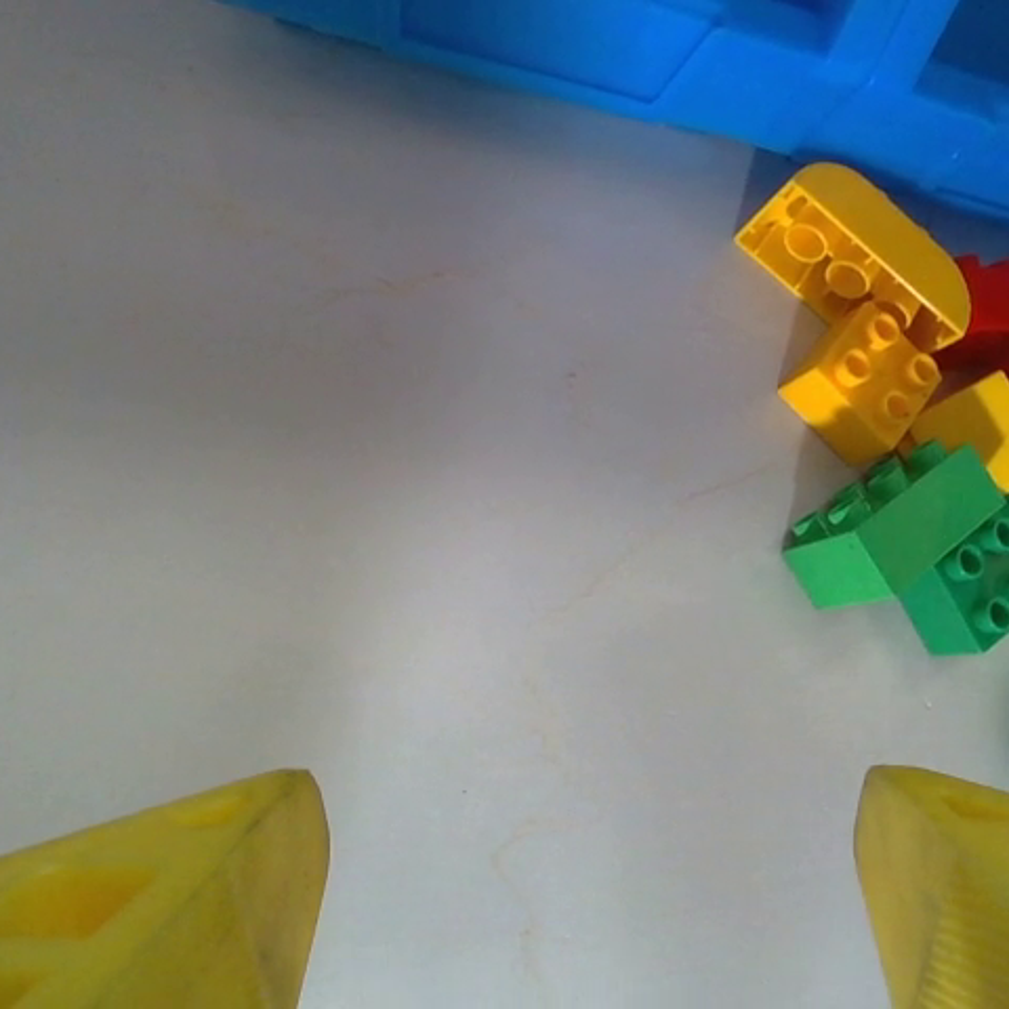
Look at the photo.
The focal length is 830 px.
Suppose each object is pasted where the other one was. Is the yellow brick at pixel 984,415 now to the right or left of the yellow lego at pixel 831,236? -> left
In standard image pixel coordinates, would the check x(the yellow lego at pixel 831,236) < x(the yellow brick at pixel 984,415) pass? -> yes
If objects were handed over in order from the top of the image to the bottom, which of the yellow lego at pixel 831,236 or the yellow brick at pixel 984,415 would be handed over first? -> the yellow lego
